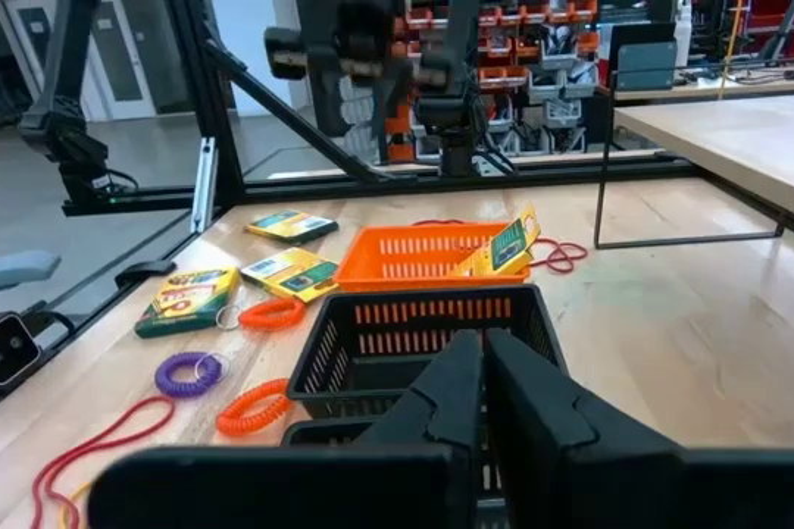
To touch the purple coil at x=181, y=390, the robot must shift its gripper one hundred ninety-four millimetres left, one hundred forty-nine millimetres down and one hundred ninety-nine millimetres forward.
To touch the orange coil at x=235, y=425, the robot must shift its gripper one hundred thirty-seven millimetres left, one hundred forty-seven millimetres down and one hundred fifty-eight millimetres forward.
